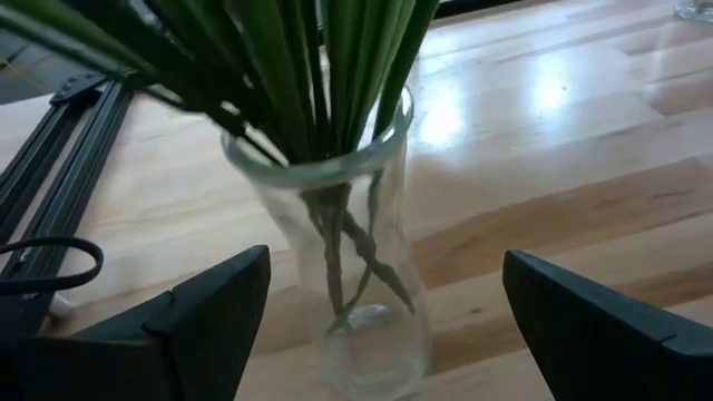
<question>Quick one: fingertip distance to the vase @ (382, 296) (cm)? Round it. Leave out the unit.</question>
<answer>10</answer>
